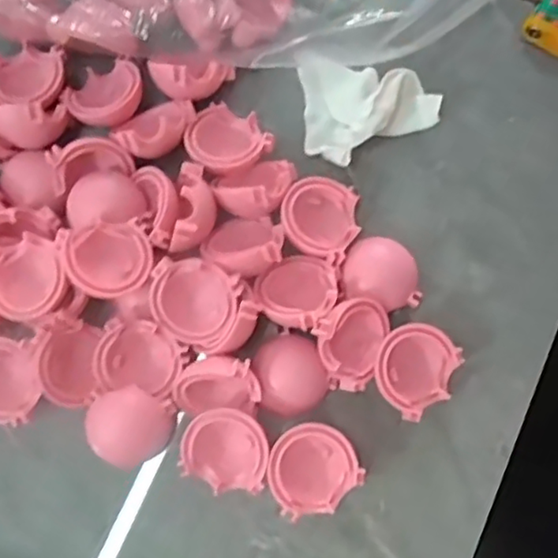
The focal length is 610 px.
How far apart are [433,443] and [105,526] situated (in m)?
0.120

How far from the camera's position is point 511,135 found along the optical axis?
0.241 meters

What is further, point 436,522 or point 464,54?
point 464,54

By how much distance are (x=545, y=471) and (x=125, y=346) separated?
273 millimetres

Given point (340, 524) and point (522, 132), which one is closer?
point (340, 524)

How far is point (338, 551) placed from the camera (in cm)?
21.3

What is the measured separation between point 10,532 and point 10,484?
0.053 feet

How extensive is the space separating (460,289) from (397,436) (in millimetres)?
59

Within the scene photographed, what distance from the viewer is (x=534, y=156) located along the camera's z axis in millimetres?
240

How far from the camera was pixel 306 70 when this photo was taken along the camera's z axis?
246 millimetres

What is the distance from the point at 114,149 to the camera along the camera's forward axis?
0.224 metres

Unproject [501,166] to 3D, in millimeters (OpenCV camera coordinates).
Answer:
(86, -44, 238)

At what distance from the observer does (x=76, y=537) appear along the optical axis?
0.712 ft

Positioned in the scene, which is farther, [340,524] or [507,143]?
[507,143]

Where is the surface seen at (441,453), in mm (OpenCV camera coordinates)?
(58, 62, 219)

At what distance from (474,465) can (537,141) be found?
0.414 ft

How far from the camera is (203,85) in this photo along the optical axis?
22.8 cm

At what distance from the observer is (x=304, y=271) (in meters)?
0.226

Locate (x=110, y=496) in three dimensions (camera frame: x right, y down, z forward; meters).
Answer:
(-0.060, 0.078, 0.220)

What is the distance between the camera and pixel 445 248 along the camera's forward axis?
9.13 inches

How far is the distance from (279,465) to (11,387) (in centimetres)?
9.8
